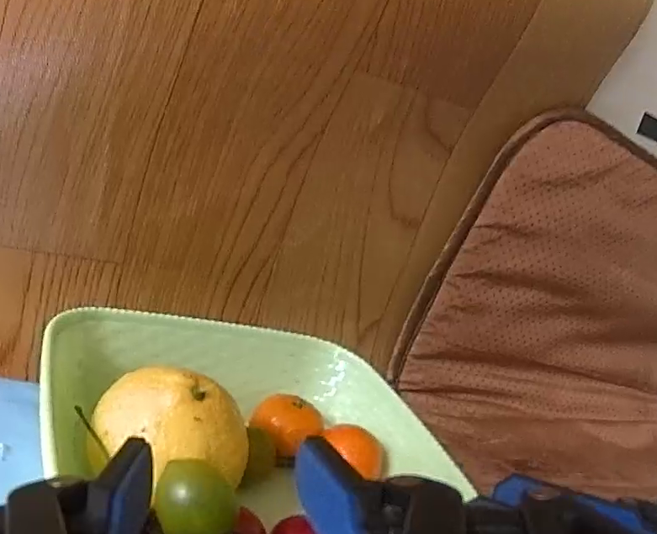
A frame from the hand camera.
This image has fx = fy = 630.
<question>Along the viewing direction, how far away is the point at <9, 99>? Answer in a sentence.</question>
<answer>From the look of it, the point at <9, 99> is 27.2 centimeters from the camera.</answer>
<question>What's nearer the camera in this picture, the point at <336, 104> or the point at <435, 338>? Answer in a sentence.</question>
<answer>Between the point at <336, 104> and the point at <435, 338>, the one closer to the camera is the point at <336, 104>.</answer>
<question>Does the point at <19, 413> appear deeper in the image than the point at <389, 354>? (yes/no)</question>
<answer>No</answer>
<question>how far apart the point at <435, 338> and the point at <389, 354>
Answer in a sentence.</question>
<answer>A string stretched from the point at <435, 338> to the point at <389, 354> would measure 3.4 centimeters.</answer>
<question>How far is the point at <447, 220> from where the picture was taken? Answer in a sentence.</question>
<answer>From the look of it, the point at <447, 220> is 41.2 centimeters from the camera.</answer>
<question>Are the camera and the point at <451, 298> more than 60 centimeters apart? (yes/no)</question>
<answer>No</answer>
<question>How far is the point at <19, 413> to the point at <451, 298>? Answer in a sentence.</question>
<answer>The Euclidean distance from the point at <19, 413> to the point at <451, 298> measures 28.1 centimeters.</answer>
